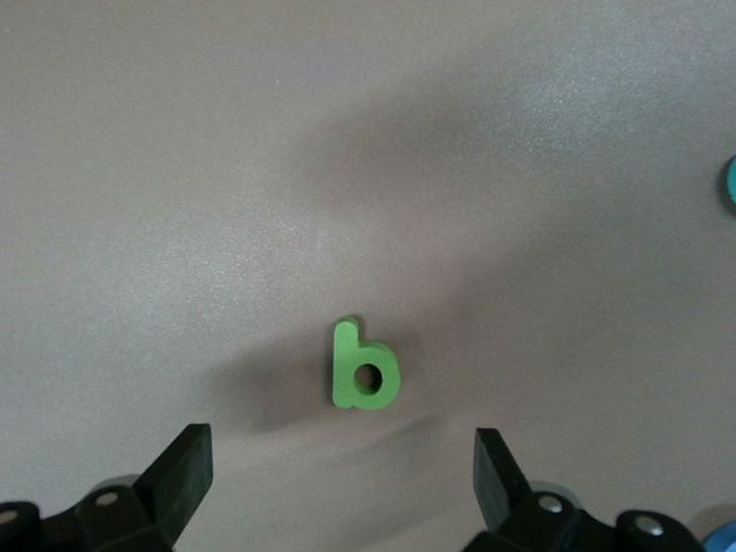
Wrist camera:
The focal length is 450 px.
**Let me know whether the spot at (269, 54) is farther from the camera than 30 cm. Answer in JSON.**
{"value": false}

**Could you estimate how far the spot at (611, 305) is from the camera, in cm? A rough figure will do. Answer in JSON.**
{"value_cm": 16}

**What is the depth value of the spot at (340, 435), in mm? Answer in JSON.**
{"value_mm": 165}

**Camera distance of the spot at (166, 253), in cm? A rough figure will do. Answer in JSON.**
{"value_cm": 16}

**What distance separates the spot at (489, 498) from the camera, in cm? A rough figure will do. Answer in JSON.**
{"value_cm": 13}

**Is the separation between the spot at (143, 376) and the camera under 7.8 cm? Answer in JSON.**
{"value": false}

